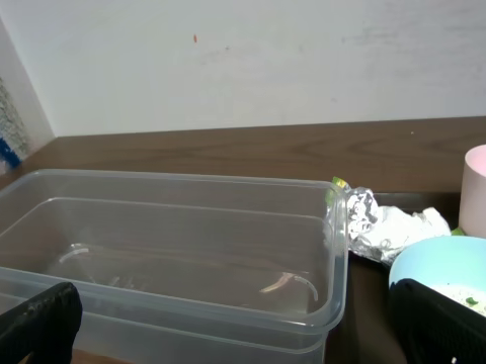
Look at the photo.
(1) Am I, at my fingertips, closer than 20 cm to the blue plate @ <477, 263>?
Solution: no
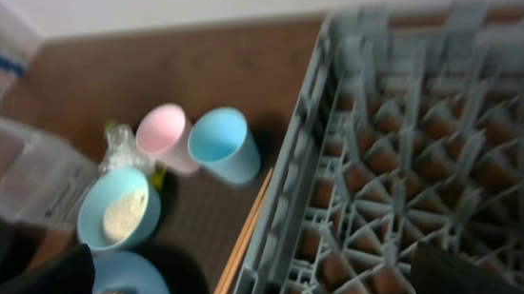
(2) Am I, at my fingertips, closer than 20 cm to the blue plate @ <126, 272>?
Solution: no
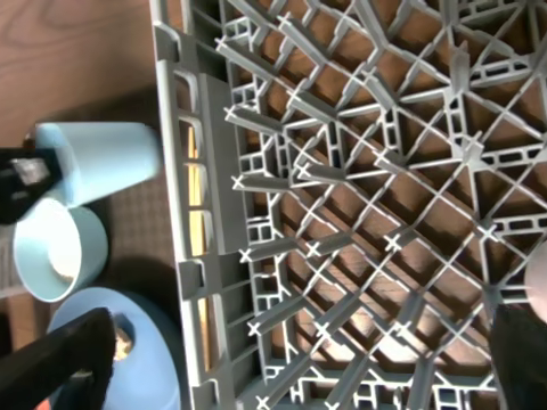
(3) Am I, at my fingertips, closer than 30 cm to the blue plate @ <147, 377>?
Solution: no
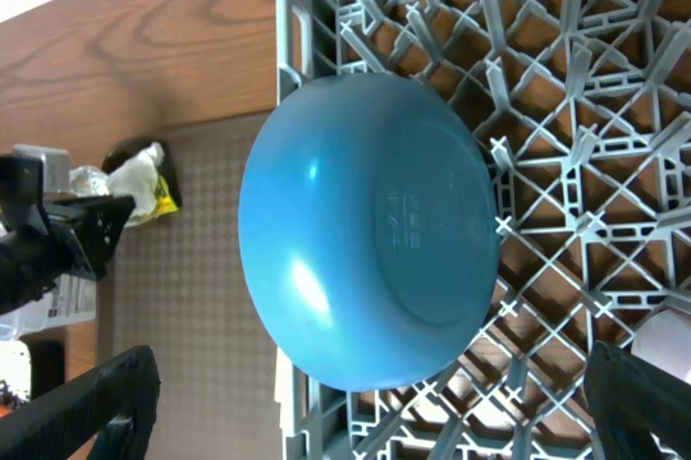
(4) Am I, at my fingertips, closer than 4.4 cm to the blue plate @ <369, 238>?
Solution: no
